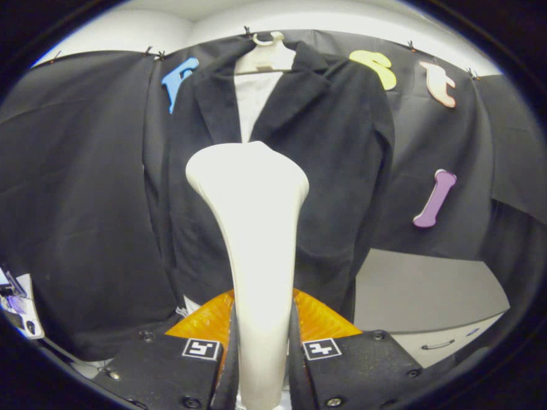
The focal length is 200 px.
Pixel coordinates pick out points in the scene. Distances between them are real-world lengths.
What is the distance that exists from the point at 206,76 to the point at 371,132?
0.973ft

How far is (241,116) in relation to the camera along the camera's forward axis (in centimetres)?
28.2

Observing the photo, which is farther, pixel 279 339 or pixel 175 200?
pixel 175 200

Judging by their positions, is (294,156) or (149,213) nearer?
(294,156)

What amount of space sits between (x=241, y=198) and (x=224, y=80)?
28.3cm

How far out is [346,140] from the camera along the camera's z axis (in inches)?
9.87

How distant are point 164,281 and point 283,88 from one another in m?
1.20

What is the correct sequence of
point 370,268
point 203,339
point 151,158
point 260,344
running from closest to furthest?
1. point 203,339
2. point 260,344
3. point 370,268
4. point 151,158

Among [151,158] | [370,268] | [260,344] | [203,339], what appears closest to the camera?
[203,339]

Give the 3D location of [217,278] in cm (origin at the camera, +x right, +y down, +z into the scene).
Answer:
(-10.2, 15.4, 32.7)

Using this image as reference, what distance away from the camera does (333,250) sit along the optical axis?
0.930ft

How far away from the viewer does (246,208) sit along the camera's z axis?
0.12m

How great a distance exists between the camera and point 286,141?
26.6 centimetres

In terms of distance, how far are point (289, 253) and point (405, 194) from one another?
2.456ft

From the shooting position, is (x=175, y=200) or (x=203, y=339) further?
(x=175, y=200)

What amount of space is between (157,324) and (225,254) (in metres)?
1.31

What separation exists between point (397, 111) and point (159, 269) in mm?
1425

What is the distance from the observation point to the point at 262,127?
0.26 m

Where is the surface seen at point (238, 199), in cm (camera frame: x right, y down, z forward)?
(-2.2, -0.4, 12.4)

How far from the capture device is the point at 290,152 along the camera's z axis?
0.882ft

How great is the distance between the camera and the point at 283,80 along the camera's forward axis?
0.794 feet

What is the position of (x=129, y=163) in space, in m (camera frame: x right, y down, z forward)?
(-0.640, -0.218, 0.692)

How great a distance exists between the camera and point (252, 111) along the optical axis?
275mm
